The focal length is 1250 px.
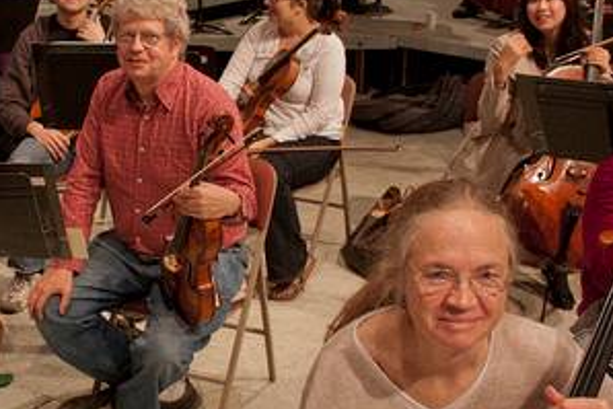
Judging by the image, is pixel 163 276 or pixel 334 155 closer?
pixel 163 276

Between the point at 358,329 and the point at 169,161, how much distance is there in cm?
147

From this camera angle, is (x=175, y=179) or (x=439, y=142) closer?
(x=175, y=179)

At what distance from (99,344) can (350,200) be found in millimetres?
2443

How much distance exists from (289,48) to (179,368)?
5.18 feet

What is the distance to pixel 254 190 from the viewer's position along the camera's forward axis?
3535mm

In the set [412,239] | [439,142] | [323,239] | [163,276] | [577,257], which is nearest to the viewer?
[412,239]

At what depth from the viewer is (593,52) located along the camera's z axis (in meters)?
4.33

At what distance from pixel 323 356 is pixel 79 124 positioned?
2.56 m

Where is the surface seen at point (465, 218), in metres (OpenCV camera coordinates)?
(0.25, 0.02, 2.00)

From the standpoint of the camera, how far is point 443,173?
614 centimetres

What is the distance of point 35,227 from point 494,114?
2.15 meters

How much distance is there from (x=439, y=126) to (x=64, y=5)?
2.72 m

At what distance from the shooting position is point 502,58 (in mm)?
4570

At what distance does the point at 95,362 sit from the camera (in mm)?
3605

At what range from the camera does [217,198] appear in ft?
10.8

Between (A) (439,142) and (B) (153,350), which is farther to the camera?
(A) (439,142)

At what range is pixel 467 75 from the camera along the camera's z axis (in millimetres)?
7706

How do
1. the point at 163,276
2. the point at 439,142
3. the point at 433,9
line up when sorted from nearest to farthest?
the point at 163,276
the point at 439,142
the point at 433,9

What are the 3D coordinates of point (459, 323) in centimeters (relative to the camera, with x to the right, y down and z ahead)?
(23, 18, 196)

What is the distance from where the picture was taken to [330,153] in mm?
4766

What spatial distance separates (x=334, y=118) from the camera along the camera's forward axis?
15.4 feet

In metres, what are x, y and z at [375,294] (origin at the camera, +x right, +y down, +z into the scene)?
(0.12, 0.16, 2.21)
